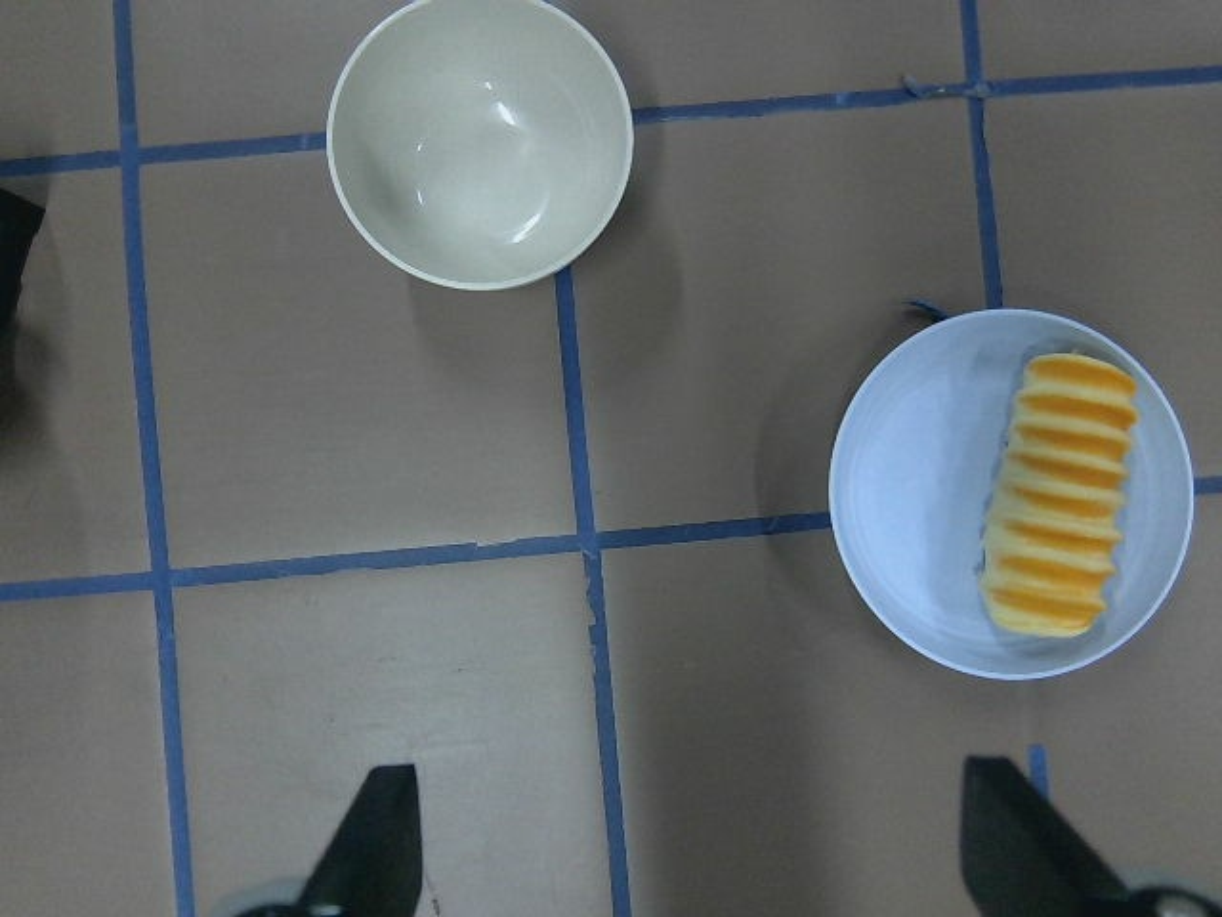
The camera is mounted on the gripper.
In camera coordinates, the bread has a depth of 46 cm.
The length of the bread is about 15 cm.
